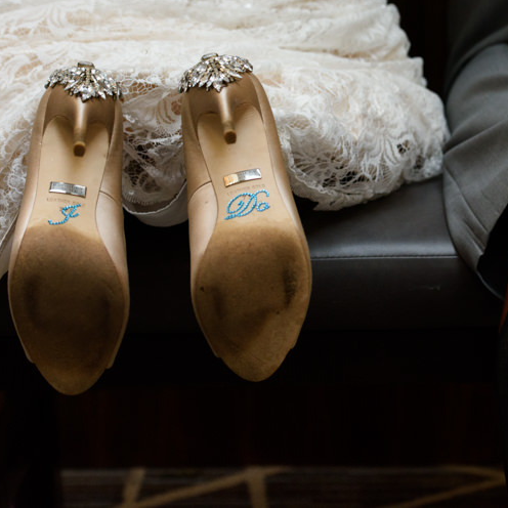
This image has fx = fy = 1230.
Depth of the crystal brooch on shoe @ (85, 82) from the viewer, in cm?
Approximately 89.8 centimeters.
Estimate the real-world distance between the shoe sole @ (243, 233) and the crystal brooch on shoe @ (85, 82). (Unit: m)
Around 0.187 meters, point to point.
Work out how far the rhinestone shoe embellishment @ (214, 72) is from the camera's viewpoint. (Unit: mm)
901 millimeters or so.
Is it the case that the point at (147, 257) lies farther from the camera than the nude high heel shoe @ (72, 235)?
yes
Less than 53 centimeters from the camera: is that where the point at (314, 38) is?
no
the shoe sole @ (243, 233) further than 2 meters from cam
no
